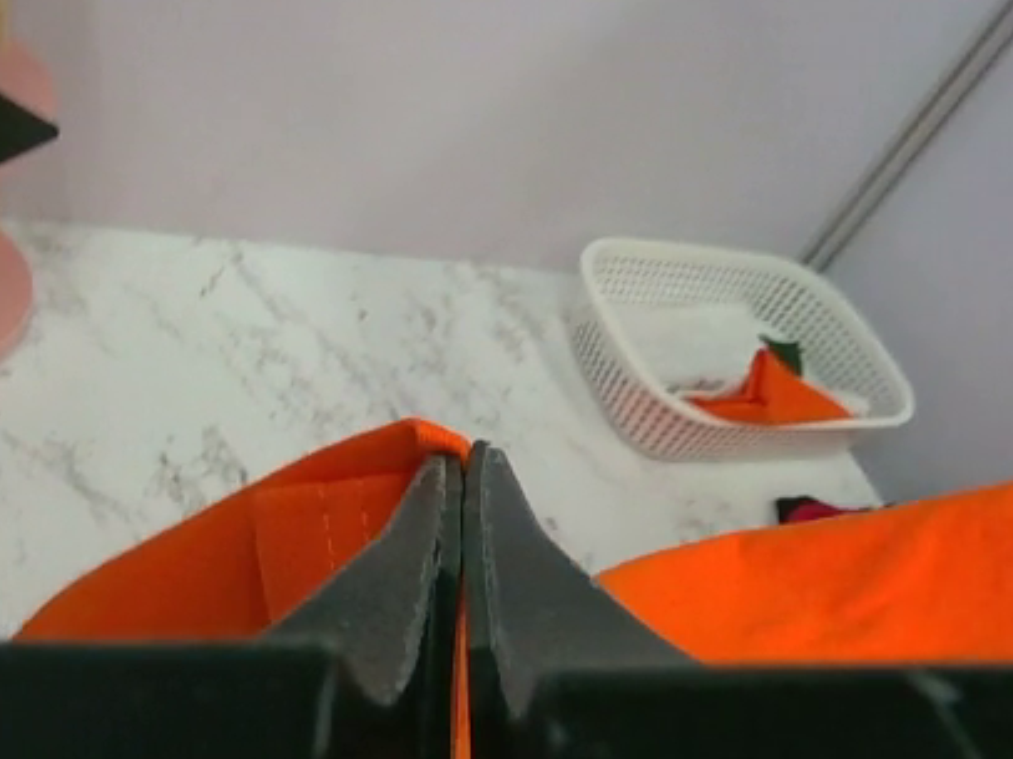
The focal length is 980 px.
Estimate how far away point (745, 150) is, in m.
1.005
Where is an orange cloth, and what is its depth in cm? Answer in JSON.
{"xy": [772, 396], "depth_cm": 83.1}
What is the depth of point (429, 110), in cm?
85.2
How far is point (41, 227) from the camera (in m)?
0.809
